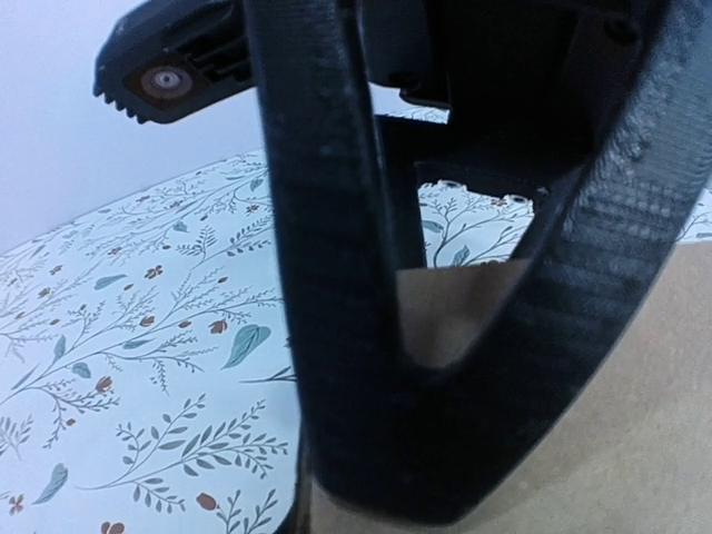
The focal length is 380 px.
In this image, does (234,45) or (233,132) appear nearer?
(234,45)

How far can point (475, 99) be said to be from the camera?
0.09 metres

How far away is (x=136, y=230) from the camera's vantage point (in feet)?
1.10

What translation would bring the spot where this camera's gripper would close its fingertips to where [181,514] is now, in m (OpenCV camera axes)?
(-0.068, 0.047, 0.024)

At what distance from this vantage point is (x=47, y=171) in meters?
0.36

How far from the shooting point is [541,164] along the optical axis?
9.1 centimetres

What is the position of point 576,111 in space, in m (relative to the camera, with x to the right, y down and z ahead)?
(0.055, -0.037, 0.078)

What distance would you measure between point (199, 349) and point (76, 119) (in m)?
0.38

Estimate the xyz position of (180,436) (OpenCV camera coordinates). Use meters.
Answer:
(-0.078, 0.080, 0.148)

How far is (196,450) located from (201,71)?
0.15 metres

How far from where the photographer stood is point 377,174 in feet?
0.10

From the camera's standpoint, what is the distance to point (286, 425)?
151 mm

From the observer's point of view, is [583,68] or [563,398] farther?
[583,68]

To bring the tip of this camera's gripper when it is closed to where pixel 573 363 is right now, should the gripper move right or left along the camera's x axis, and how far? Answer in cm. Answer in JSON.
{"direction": "right", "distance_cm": 1.7}

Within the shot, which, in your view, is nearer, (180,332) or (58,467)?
(58,467)

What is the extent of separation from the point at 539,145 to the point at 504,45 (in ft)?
0.11

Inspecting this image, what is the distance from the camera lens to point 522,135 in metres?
0.09

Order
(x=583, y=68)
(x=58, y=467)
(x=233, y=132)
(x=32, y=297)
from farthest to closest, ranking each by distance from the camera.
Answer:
(x=233, y=132) → (x=32, y=297) → (x=58, y=467) → (x=583, y=68)

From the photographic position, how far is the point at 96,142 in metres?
0.39

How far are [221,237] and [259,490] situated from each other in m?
0.21

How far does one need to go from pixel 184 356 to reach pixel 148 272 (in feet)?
0.37

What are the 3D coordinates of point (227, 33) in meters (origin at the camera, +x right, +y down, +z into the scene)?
(-0.030, -0.054, 0.076)

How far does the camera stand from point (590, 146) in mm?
87

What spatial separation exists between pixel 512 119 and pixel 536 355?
8.6 cm

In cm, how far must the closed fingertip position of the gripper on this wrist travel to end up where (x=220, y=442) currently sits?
8.2

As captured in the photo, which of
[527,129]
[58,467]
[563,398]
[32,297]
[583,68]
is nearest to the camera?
[563,398]

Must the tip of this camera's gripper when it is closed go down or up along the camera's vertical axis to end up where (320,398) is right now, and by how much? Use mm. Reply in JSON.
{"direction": "up", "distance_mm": 41}
